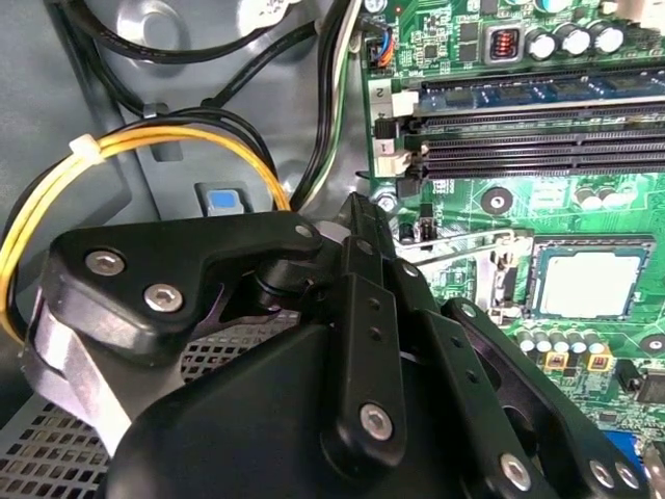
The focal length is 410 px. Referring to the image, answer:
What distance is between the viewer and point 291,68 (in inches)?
6.16

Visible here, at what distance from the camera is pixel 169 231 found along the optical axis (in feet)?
0.285

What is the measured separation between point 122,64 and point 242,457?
0.169m

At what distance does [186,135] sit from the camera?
0.348ft

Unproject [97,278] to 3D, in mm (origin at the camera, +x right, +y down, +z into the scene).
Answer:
(-39, 5, 67)

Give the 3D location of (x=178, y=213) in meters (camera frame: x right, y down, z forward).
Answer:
(-0.076, -0.017, 0.204)

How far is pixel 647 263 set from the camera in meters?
0.164

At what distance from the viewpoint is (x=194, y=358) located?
126 mm

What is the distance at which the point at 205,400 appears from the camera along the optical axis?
6.1 centimetres

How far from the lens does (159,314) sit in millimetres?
68

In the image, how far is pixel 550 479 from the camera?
3.24 inches

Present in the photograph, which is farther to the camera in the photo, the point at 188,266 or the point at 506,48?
the point at 506,48

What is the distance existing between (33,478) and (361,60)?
0.502 ft

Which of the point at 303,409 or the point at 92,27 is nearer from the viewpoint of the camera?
the point at 303,409

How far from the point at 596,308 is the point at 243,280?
0.151 m

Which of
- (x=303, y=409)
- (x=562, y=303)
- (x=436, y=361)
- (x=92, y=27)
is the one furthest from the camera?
(x=562, y=303)

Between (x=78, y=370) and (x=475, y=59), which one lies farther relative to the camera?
(x=475, y=59)

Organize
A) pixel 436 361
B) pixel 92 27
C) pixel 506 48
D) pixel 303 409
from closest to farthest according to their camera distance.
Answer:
pixel 303 409, pixel 436 361, pixel 506 48, pixel 92 27

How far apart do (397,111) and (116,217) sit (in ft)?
0.426

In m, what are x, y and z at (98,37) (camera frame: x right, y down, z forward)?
(-0.089, -0.079, 0.154)

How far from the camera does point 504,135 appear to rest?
144 millimetres

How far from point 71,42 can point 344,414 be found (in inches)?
6.79

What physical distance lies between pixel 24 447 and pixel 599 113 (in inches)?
7.74
